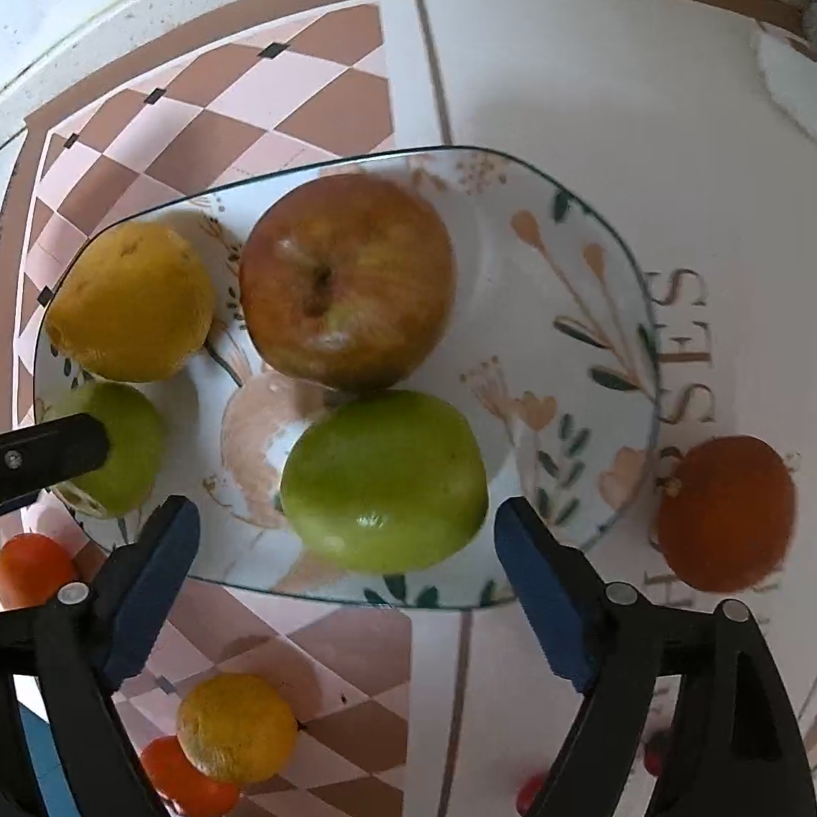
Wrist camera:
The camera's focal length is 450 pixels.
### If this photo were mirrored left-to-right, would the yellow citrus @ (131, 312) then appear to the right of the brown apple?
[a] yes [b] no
a

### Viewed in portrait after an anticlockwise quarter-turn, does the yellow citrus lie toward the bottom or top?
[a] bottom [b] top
a

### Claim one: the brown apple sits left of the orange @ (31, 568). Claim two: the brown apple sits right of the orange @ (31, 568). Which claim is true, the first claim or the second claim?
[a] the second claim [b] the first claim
a

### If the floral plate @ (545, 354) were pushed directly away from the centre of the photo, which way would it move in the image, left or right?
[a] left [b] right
b

